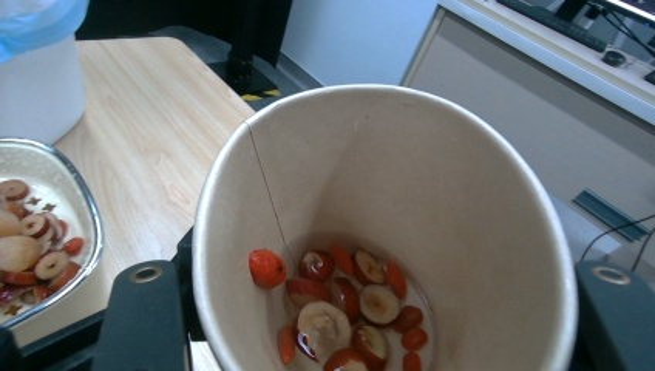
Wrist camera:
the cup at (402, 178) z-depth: 116 millimeters
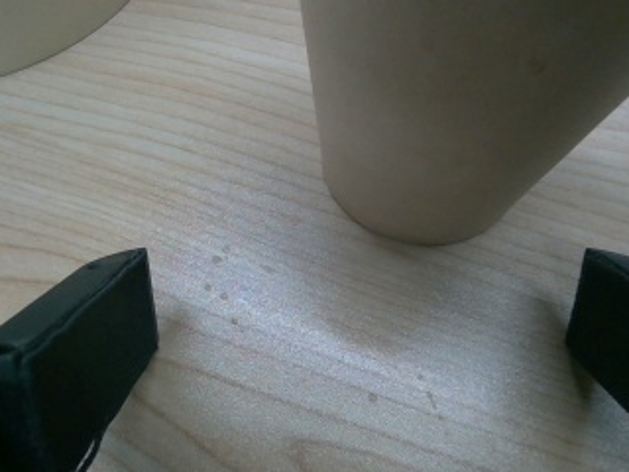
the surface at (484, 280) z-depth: 104 millimeters
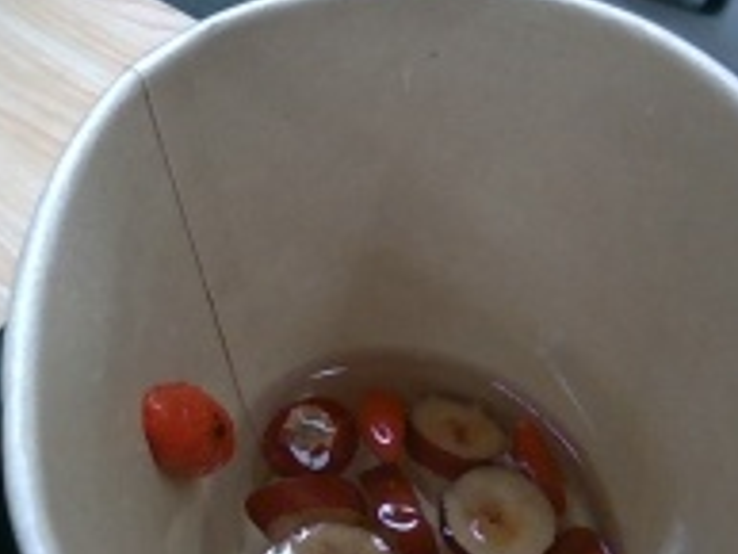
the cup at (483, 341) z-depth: 143 millimeters
